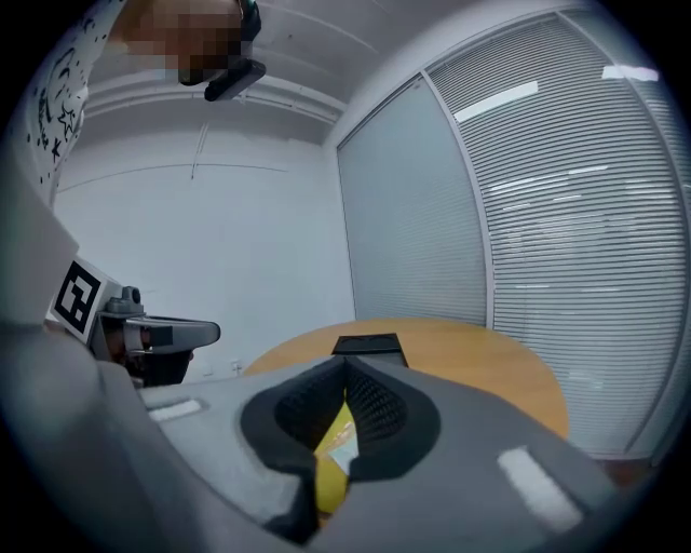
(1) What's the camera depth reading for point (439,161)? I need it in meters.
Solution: 0.676 m
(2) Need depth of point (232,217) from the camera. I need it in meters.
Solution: 1.076 m
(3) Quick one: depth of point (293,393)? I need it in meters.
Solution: 0.062 m
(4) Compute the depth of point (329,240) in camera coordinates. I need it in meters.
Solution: 1.496 m
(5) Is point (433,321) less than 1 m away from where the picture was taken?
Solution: yes
